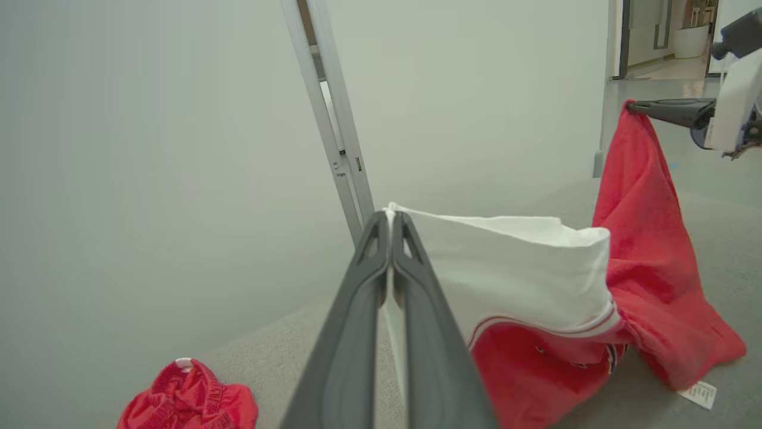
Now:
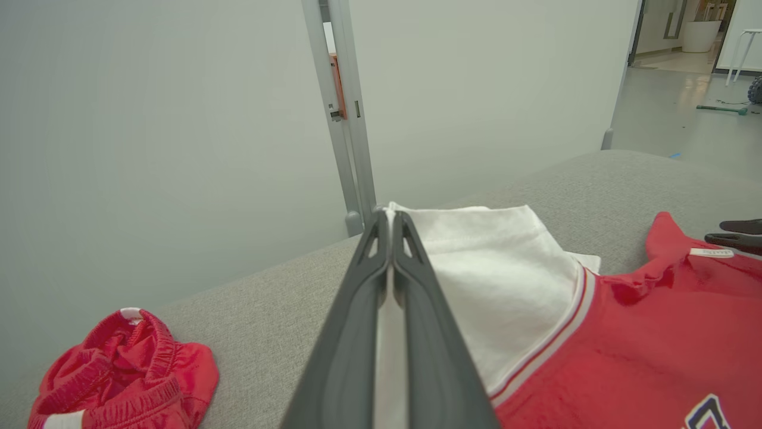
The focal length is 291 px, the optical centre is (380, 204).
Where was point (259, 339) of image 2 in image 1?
[287, 378]
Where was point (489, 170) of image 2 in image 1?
[485, 202]
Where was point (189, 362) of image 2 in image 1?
[234, 400]
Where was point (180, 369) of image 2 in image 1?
[227, 406]
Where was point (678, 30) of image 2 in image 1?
[667, 39]
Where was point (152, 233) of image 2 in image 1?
[187, 287]
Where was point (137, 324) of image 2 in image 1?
[188, 371]
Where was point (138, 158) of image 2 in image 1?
[175, 225]
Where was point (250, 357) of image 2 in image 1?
[281, 393]
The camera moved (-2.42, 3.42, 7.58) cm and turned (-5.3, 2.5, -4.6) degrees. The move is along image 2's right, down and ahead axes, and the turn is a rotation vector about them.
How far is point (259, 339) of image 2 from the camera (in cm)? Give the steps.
Same point in image 1: (287, 378)
Lens distortion: small
Corrected for the turn = (287, 378) rotated by (5.3, -2.5, 4.6) degrees = (265, 338)
Parallax in x = 265 - 259 = 6 px, too small to triangulate
Depth by eye ≈ 28.1 cm
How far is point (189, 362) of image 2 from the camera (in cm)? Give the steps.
Same point in image 1: (234, 400)
Lens distortion: small
Corrected for the turn = (234, 400) rotated by (5.3, -2.5, 4.6) degrees = (212, 355)
Parallax in x = 212 - 189 = 23 px
Pixels from centre = 212 - 380 = -168 px
Depth = (focal length × move right - pixels from centre × move ahead) / parallax = (291 × (-2.42) - (-168) × 7.58) / 23 = (-704.22 - (-1273.44)) / 23 = 569.22 / 23 = 24.7 cm
